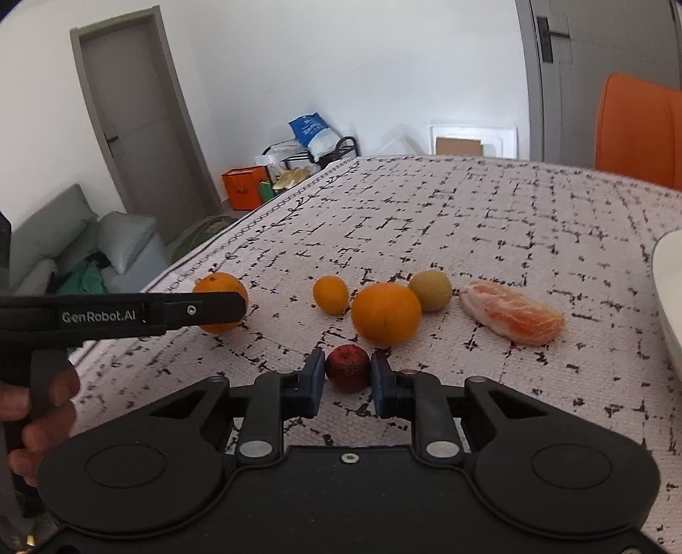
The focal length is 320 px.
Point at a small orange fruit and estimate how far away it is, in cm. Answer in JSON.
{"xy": [387, 310], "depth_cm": 16.2}
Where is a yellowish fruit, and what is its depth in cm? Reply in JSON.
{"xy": [432, 287], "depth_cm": 18.3}
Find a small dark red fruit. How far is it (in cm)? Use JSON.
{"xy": [346, 368], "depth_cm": 13.0}
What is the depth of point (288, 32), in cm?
149.6
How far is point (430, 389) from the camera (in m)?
0.09
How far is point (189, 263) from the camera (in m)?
0.31
